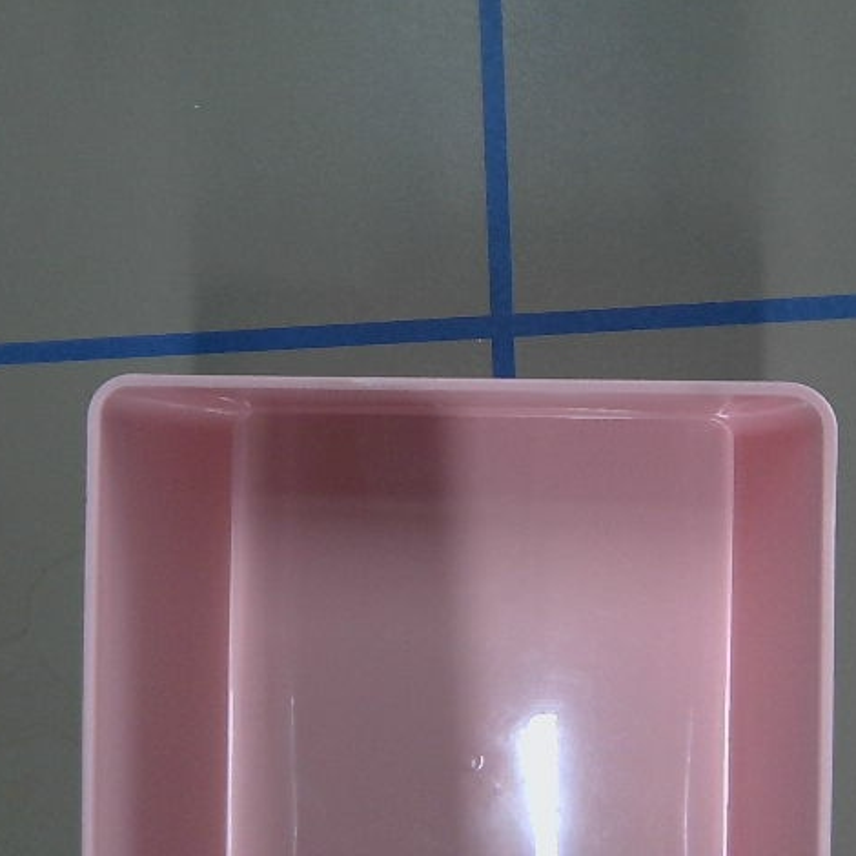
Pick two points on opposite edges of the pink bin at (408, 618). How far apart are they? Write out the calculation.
Real size ≈ 24.7 cm
Edges: (85, 615), (830, 623)
Size in the image = √((830 − 85)² + (623 − 615)²) = 745 px
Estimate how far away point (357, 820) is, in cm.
38.0
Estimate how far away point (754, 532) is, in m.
0.336
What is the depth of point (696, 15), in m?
0.367
